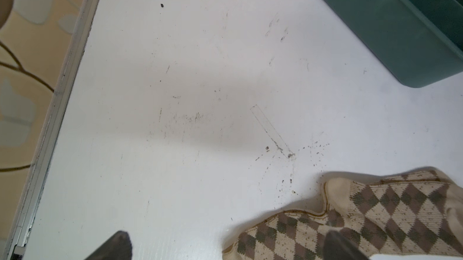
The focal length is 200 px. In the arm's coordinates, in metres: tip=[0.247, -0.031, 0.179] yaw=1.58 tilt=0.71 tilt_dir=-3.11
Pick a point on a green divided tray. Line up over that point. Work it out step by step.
Green divided tray: at (442, 38)
Spot straight below the gripper: (228, 205)
Error right in the image: about 0.218 m
Error up in the image: about 0.158 m
Image right, in the arm's axes = (cos(yaw), sin(yaw)) = (cos(1.58), sin(1.58)) = (-0.009, 1.000)
Image up, in the arm's axes = (-sin(yaw), cos(yaw)) = (-1.000, -0.009)
Move = error right * image right + error up * image up = 0.218 * (-0.009, 1.000) + 0.158 * (-1.000, -0.009) = (-0.160, 0.217) m
New position = tip + move = (0.247, -0.031) + (-0.160, 0.217) = (0.087, 0.186) m
Length of the move = sqrt((-0.160)^2 + 0.217^2) = 0.270 m
Lined up before the move (within 0.02 m)? 0.270 >= 0.02, so no
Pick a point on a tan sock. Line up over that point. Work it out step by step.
Tan sock: at (395, 215)
Spot straight below the gripper: (228, 205)
Error right in the image: about 0.208 m
Error up in the image: about -0.012 m
Image right, in the arm's axes = (cos(yaw), sin(yaw)) = (cos(1.58), sin(1.58)) = (-0.009, 1.000)
Image up, in the arm's axes = (-sin(yaw), cos(yaw)) = (-1.000, -0.009)
Move = error right * image right + error up * image up = 0.208 * (-0.009, 1.000) + (-0.012) * (-1.000, -0.009) = (0.010, 0.208) m
New position = tip + move = (0.247, -0.031) + (0.010, 0.208) = (0.257, 0.177) m
Length of the move = sqrt(0.010^2 + 0.208^2) = 0.208 m
Lined up before the move (within 0.02 m)? 0.208 >= 0.02, so no
